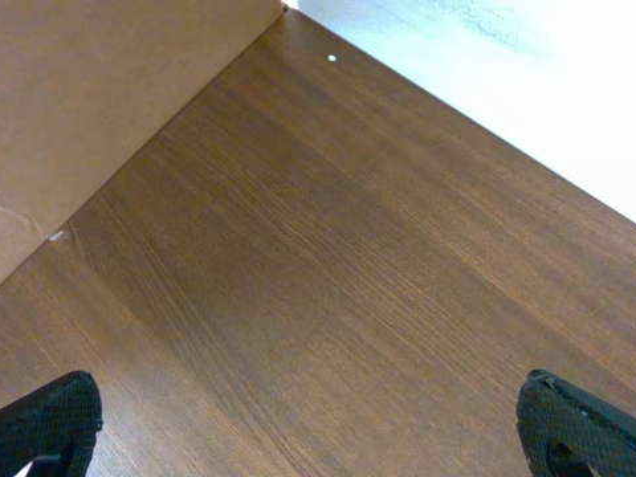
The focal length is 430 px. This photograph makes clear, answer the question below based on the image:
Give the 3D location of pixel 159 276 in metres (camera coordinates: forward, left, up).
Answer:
(0.489, 0.181, -0.043)

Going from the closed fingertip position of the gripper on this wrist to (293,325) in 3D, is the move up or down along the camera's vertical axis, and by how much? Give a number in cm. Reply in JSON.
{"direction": "down", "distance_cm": 5.8}

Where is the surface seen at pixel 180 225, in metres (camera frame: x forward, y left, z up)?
(0.507, 0.162, 0.015)

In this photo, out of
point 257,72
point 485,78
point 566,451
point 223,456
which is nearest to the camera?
point 566,451

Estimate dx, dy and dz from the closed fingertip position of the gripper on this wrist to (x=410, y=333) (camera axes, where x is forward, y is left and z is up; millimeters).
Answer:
(348, -96, -64)

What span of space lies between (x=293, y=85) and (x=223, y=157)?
132mm

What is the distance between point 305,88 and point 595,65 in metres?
0.320

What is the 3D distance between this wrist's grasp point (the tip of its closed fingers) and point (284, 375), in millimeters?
364

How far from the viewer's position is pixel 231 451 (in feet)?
1.387

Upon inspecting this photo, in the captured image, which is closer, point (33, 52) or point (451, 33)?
point (33, 52)

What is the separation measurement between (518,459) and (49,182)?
1.837 ft

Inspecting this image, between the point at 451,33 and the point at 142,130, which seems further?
the point at 142,130

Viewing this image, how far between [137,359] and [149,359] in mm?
14

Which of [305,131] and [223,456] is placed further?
[305,131]

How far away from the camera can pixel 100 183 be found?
1.738 feet

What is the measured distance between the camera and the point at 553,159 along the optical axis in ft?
1.560

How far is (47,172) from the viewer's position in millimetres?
463

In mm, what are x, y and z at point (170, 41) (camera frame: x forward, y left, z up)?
(484, 168, 223)

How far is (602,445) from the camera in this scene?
0.069 meters

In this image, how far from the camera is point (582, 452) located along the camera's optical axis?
0.075 m

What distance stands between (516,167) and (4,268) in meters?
0.605

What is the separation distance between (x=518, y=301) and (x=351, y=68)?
1.140ft

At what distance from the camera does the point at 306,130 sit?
20.99 inches

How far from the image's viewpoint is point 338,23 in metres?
0.556

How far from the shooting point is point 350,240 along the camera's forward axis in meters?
0.482

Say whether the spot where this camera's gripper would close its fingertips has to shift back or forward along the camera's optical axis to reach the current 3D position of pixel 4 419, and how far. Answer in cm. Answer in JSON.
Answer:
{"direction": "back", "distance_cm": 2.6}

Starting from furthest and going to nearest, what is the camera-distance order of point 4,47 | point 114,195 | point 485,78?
1. point 114,195
2. point 485,78
3. point 4,47
